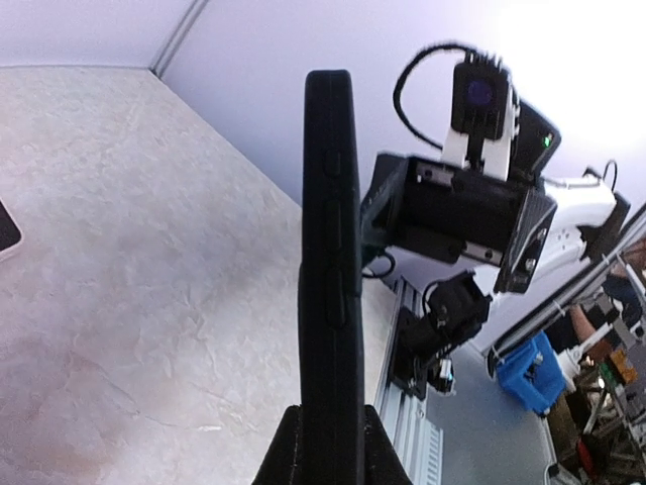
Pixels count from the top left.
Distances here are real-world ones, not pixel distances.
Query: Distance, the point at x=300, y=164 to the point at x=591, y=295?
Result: 0.692 m
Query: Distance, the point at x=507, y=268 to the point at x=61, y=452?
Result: 0.300 m
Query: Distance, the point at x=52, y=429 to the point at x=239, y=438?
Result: 0.152 m
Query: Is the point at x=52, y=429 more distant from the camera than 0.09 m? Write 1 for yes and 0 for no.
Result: 1
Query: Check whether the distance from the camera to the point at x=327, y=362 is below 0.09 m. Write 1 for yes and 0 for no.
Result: 1
